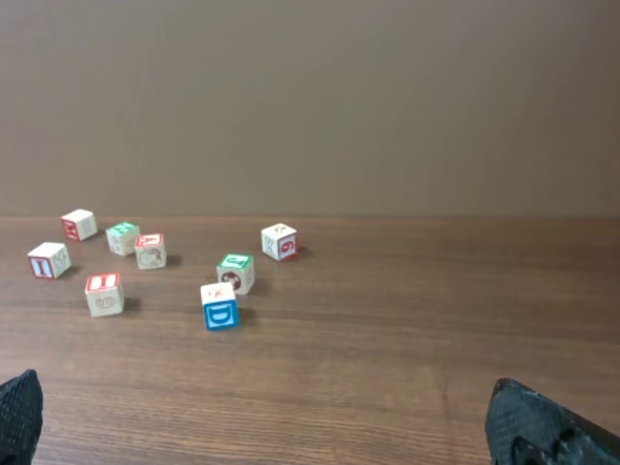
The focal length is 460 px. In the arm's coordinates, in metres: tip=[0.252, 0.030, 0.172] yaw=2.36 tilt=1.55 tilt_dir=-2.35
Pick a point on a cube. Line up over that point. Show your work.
Cube: pixel (217, 294)
Where the gripper would land: below the picture
Offset right in the picture ≈ -0.055 m
Offset up in the picture ≈ 0.281 m
Picture right, in the arm's axes = (cos(yaw), sin(yaw)) = (cos(2.36), sin(2.36)) = (-0.710, 0.704)
Picture up, in the arm's axes = (-sin(yaw), cos(yaw)) = (-0.704, -0.710)
Move = offset right × picture right + offset up × picture up = -0.055 × (-0.710, 0.704) + 0.281 × (-0.704, -0.710) = (-0.159, -0.238) m
Target = tip + move = (0.252, 0.030) + (-0.159, -0.238) = (0.093, -0.208) m
Length of the move = √((-0.159)² + (-0.238)²) = 0.286 m
Already lined up (within 0.02 m)? 0.286 ≥ 0.02, so no
